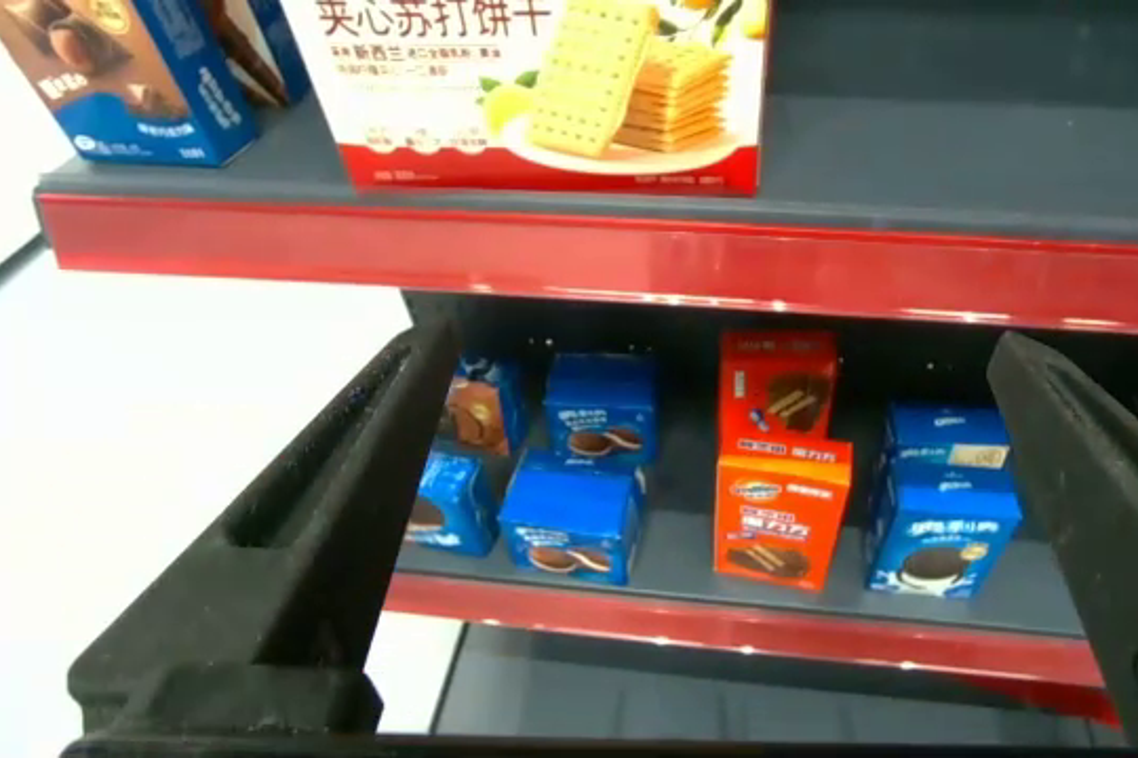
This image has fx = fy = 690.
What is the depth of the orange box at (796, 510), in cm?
61.9
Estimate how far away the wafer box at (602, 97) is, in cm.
31.7
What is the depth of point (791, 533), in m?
0.65
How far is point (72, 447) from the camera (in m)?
0.85
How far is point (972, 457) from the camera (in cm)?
62.6
